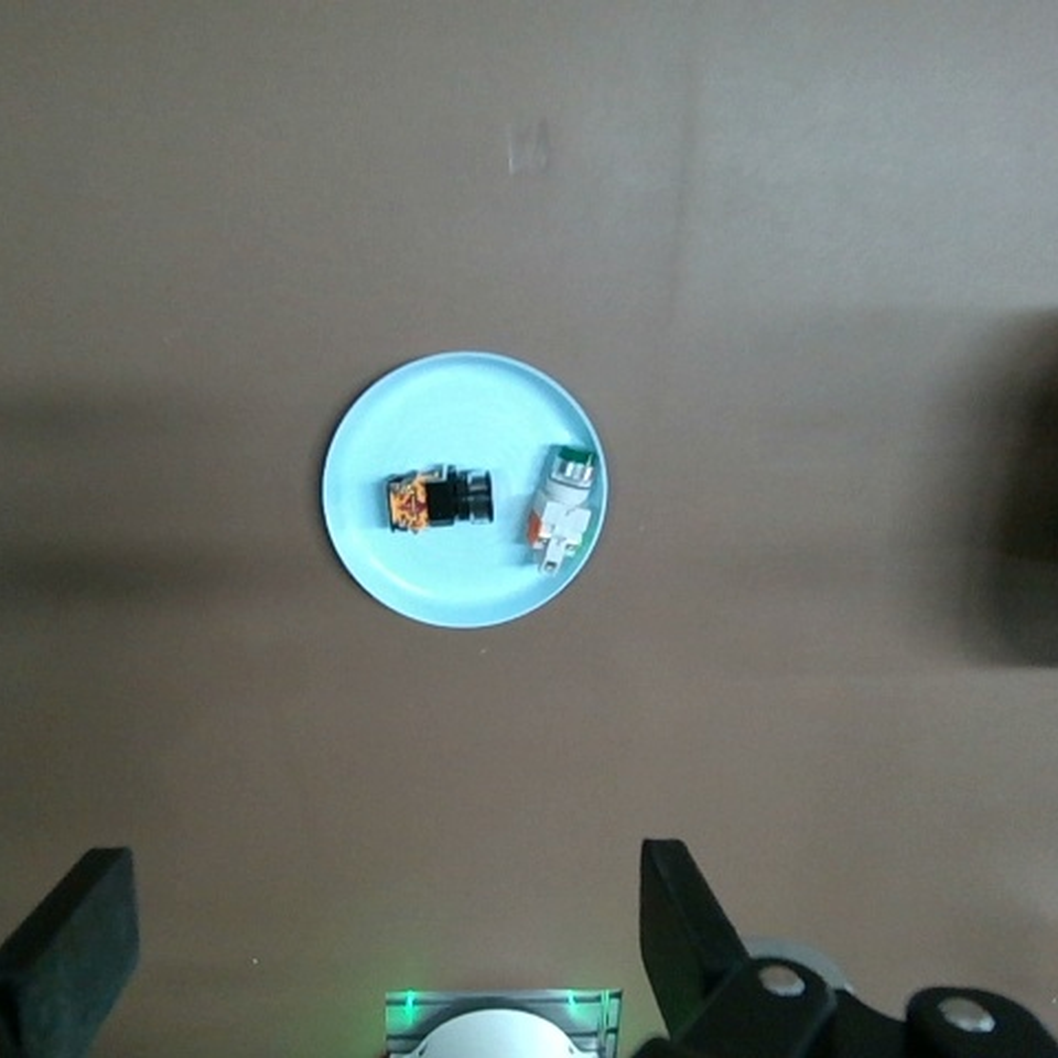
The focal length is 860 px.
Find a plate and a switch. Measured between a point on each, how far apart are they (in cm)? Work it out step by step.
Plate: pixel (446, 589), depth ≈ 59.4 cm
Switch: pixel (439, 501), depth ≈ 54.6 cm
Gap in the image plane ≈ 5.9 cm
Depth gap = 59.4 − 54.6 = 4.8 cm
Total distance = √(gap in the image plane² + depth gap²) = √(5.9² + 4.8²) = 7.6 cm
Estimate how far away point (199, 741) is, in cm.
62.7
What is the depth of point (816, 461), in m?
0.574
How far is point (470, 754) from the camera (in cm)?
63.6
